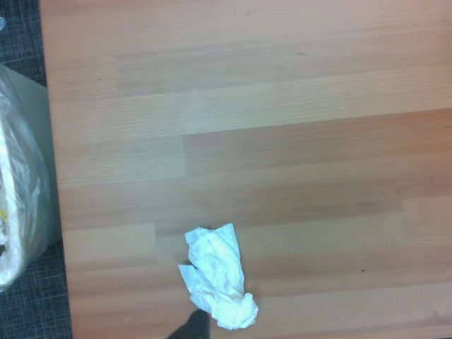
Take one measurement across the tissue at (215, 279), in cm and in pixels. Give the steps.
Physical size ≈ 6.7 cm
Edges: (187, 288), (242, 271)
Apparent size = √((242 − 187)² + (288 − 271)²) = 58 px
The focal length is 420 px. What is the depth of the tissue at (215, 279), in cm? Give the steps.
Depth = focal length × physical size / apparent size = 420 × 6.7 / 58 = 48.5 cm
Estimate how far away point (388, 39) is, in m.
0.490
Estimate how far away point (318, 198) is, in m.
0.493
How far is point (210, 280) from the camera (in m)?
0.485
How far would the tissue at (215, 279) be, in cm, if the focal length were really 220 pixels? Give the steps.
Depth = focal length × physical size / apparent size = 220 × 6.7 / 58 = 25.4 cm
